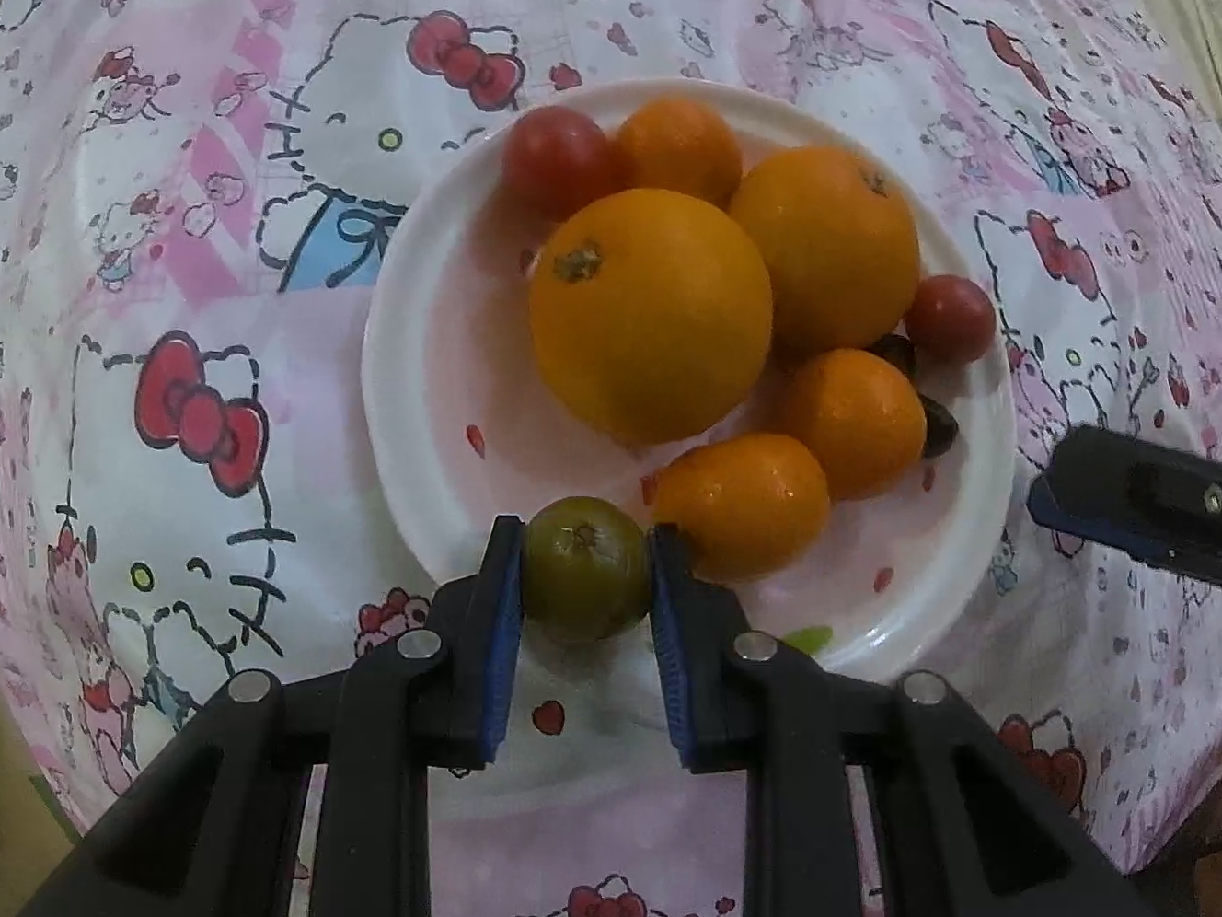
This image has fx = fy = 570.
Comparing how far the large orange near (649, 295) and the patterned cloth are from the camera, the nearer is the large orange.
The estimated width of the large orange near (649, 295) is 5.6 centimeters.
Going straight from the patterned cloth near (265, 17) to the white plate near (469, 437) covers 20.7 centimeters.
